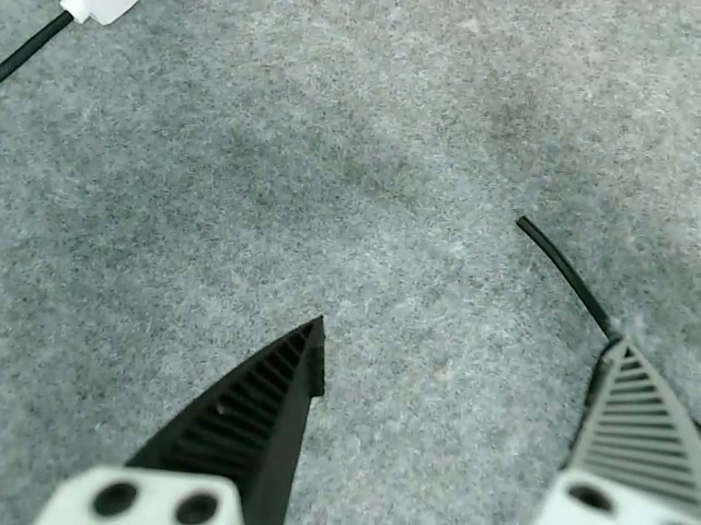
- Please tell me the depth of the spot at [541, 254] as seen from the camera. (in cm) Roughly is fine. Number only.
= 22
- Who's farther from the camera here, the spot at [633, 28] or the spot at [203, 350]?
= spot at [633, 28]
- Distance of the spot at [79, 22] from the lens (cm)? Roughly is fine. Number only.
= 23
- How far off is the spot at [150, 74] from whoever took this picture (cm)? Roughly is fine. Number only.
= 23
